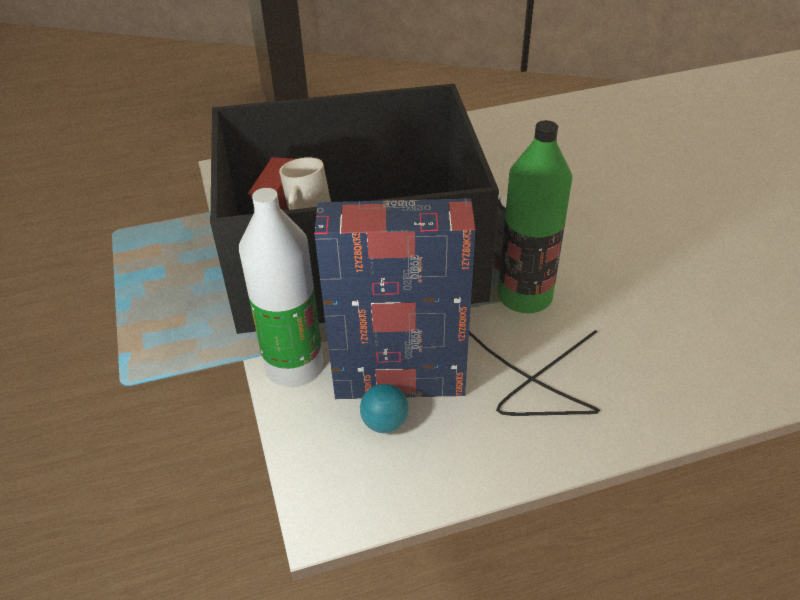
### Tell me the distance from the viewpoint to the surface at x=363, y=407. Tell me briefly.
It's roughly 1.06 metres from the lens.

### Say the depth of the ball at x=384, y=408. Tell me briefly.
The depth is 1.04 metres.

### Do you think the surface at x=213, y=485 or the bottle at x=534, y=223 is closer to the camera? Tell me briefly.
Going with the bottle at x=534, y=223.

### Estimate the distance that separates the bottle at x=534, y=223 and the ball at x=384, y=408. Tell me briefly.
Looks like 0.34 metres.

